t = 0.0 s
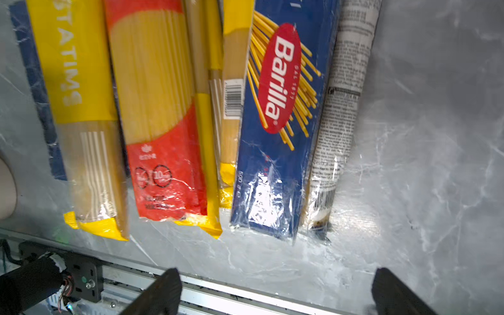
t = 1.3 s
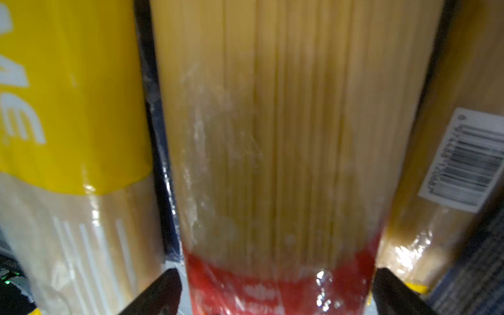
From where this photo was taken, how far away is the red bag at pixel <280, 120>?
~5.6 centimeters.
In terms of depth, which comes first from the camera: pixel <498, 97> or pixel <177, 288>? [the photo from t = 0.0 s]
Pixel <177, 288>.
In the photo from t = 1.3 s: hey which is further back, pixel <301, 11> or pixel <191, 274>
Pixel <191, 274>.
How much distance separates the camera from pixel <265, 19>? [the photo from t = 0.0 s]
~17.6 centimeters.
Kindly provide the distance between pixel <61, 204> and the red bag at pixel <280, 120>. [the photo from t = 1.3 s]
~7.7 centimeters.
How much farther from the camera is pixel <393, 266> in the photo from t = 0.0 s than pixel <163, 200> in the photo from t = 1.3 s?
12.1 centimeters.
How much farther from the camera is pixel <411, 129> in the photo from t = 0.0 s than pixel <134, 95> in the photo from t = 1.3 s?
12.7 centimeters.
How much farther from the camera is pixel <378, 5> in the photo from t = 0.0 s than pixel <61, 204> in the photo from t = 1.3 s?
10.2 centimeters.
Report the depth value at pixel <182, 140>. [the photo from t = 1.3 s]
~6.9 centimeters.
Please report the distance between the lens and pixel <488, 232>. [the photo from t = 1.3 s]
~8.0 centimeters.
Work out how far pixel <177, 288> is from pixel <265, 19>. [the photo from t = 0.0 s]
~18.3 centimeters.
